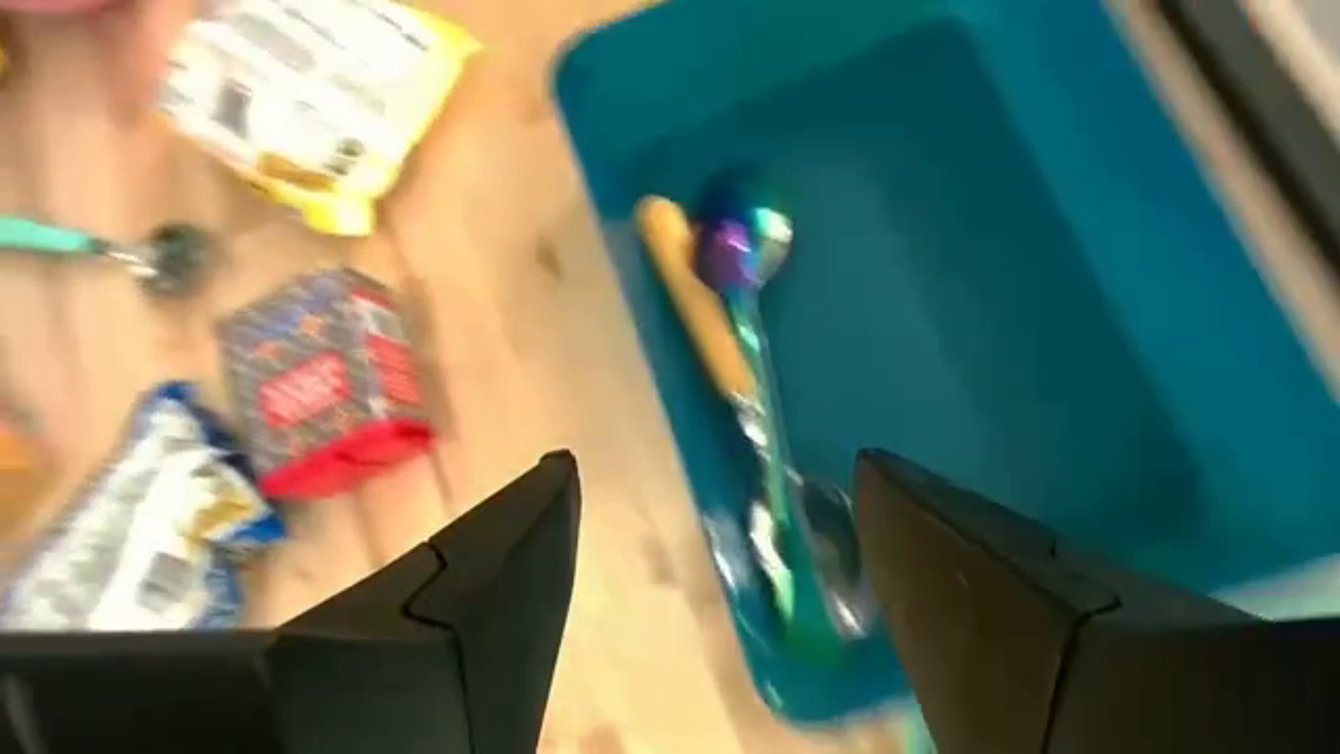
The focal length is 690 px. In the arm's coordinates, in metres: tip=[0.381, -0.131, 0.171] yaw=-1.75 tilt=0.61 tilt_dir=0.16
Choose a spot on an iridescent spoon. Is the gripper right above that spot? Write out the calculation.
Iridescent spoon: pixel (802, 530)
Spot straight below the gripper: (789, 511)
Offset right in the image ~ 0.005 m
Offset up in the image ~ -0.007 m
Image right, in the arm's axes = (cos(yaw), sin(yaw)) = (cos(-1.75), sin(-1.75)) = (-0.178, -0.984)
Image up, in the arm's axes = (-sin(yaw), cos(yaw)) = (0.984, -0.178)
Move = offset right * image right + offset up * image up = 0.005 * (-0.178, -0.984) + (-0.007) * (0.984, -0.178) = (-0.008, -0.004) m
New position = tip + move = (0.381, -0.131) + (-0.008, -0.004) = (0.373, -0.135) m
Length of the move = sqrt((-0.008)**2 + (-0.004)**2) = 0.009 m
Lined up (within 0.02 m)? 0.009 < 0.02, so yes
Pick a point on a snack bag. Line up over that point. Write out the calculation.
Snack bag: pixel (128, 568)
Spot straight below the gripper: (789, 511)
Offset right in the image ~ -0.278 m
Offset up in the image ~ -0.026 m
Image right, in the arm's axes = (cos(yaw), sin(yaw)) = (cos(-1.75), sin(-1.75)) = (-0.178, -0.984)
Image up, in the arm's axes = (-sin(yaw), cos(yaw)) = (0.984, -0.178)
Move = offset right * image right + offset up * image up = -0.278 * (-0.178, -0.984) + (-0.026) * (0.984, -0.178) = (0.024, 0.278) m
New position = tip + move = (0.381, -0.131) + (0.024, 0.278) = (0.405, 0.147) m
Length of the move = sqrt(0.024**2 + 0.278**2) = 0.279 m
Lined up before moving (within 0.02 m)? 0.279 >= 0.02, so no
